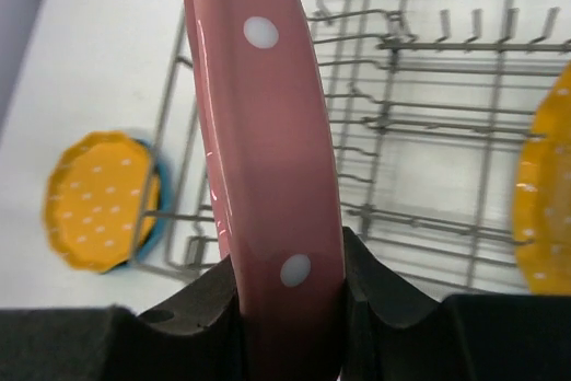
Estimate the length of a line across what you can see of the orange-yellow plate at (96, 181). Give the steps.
Actual size ≈ 18.7 cm
Edges: (77, 267), (108, 132)
Size in pixels = sqrt((108 - 77)^2 + (267 - 132)^2) = 139 px
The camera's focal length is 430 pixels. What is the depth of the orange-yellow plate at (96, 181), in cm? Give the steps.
Depth = focal length * actual size / size in pixels = 430 * 18.7 / 139 = 57.8 cm
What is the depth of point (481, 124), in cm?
44.4
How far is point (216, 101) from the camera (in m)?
0.08
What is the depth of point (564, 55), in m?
0.42
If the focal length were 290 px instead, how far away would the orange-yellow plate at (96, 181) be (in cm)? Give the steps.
Depth = focal length * actual size / size in pixels = 290 * 18.7 / 139 = 39.0 cm
